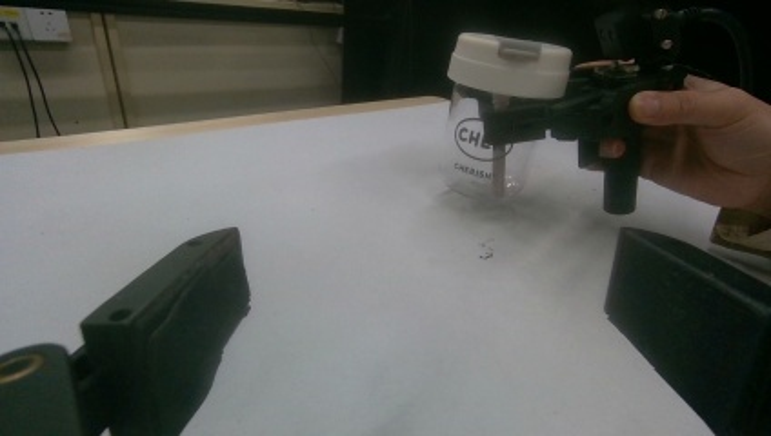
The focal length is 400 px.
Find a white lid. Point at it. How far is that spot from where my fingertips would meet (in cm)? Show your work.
Where the fingertips would meet: pixel (419, 244), depth ≈ 11.4 cm
White lid: pixel (510, 62), depth ≈ 25.4 cm
Forward = object depth − fingertip depth = 25.4 − 11.4 = 14.0 cm
Right of the fingertips ≈ 7.1 cm
Down from the fingertips ≈ -10.8 cm
Total distance = √(forward² + right² + down²) = √(14.0² + 7.1² + (-10.8)²) = 19.1 cm
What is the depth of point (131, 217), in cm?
26.4
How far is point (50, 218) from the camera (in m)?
0.25
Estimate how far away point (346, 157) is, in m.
0.40
